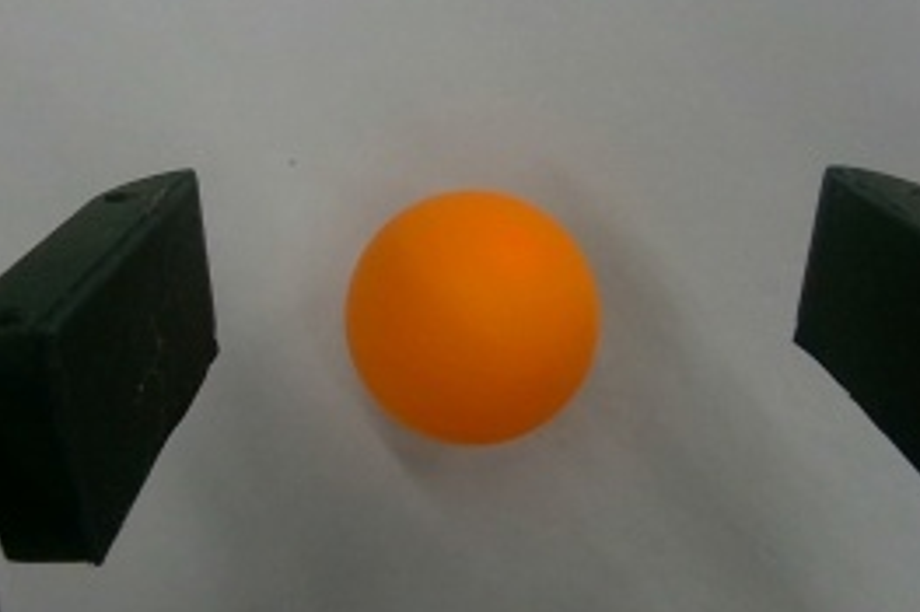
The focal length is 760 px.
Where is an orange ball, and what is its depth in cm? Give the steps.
Position in the image: (473, 295)
Opposite edges: (348, 318), (599, 318)
Size in the image = 599 - 348 = 251 px
Physical size ≈ 3.9 cm
Distance from the camera = focal length * physical size / size in the image = 760 * 3.9 / 251 = 11.8 cm
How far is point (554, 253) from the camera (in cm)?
11.5
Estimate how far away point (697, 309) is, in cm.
14.6
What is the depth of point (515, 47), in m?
0.154
